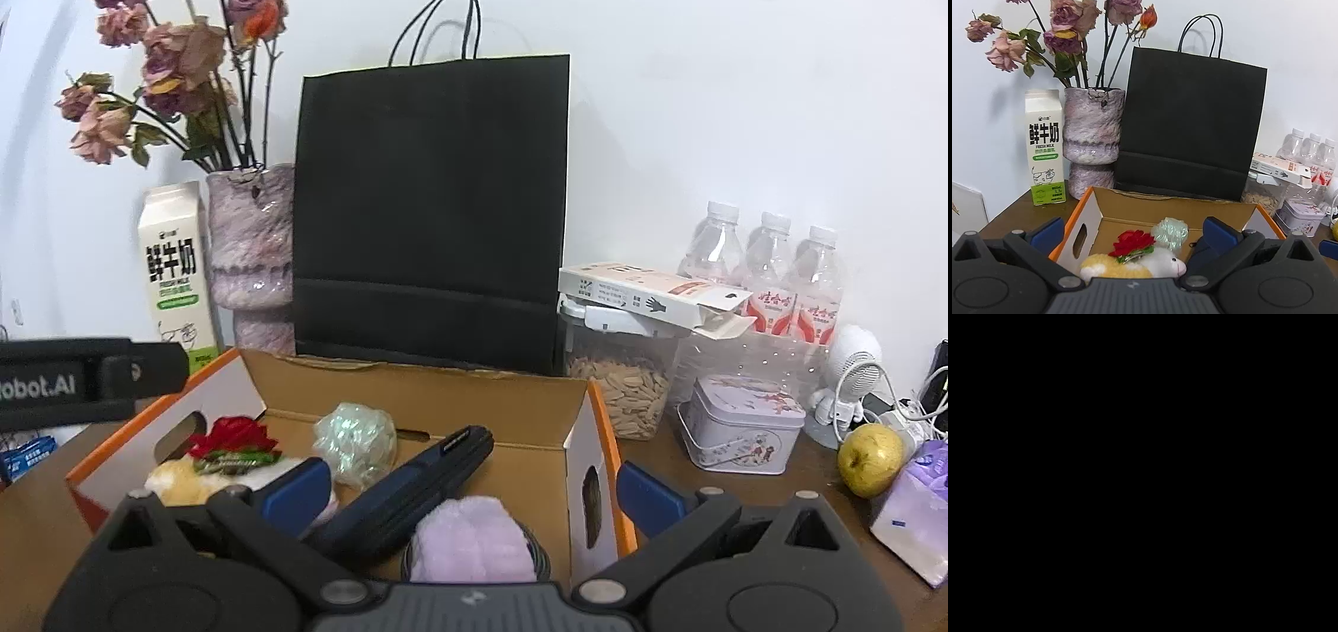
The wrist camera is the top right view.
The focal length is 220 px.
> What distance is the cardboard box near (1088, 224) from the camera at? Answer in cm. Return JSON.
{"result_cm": 32.1}
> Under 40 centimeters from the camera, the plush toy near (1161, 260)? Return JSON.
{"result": true}
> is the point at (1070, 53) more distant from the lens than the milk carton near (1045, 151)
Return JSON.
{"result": false}
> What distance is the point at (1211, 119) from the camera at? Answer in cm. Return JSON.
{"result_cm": 36.8}
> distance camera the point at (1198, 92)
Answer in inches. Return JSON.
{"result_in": 14.2}
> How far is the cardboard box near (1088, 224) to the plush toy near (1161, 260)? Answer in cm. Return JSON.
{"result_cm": 13.3}
